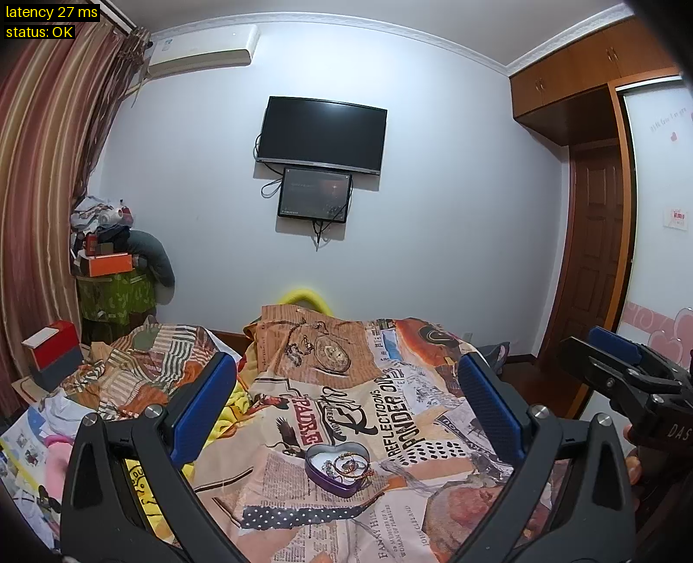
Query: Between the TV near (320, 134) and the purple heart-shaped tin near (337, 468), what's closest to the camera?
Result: the purple heart-shaped tin
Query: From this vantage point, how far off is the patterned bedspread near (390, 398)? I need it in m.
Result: around 0.56 m
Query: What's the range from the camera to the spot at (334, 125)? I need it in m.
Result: around 1.39 m
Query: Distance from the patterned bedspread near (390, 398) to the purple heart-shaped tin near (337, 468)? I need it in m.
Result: around 0.26 m
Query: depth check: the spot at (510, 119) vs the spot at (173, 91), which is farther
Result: the spot at (510, 119)
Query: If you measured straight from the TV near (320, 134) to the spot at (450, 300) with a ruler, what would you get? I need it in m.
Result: around 1.39 m
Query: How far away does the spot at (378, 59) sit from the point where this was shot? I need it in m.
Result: around 1.37 m
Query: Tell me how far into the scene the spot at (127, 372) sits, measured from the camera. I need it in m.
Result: around 0.62 m
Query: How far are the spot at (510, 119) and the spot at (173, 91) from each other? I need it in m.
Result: around 2.59 m
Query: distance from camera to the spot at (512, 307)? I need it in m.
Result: around 1.88 m
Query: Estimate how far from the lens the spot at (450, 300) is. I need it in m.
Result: around 1.79 m
